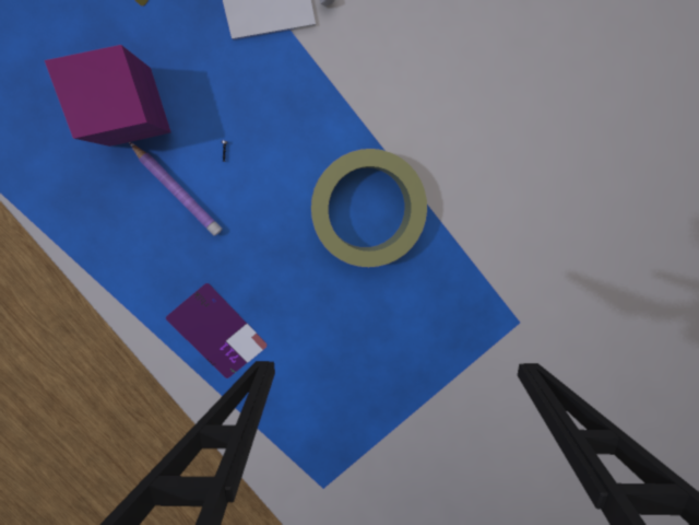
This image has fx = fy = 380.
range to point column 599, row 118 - 380 mm
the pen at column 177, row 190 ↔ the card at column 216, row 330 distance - 136 mm
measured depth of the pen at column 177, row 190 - 338 mm
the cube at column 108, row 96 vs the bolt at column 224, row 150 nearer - the cube
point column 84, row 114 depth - 279 mm
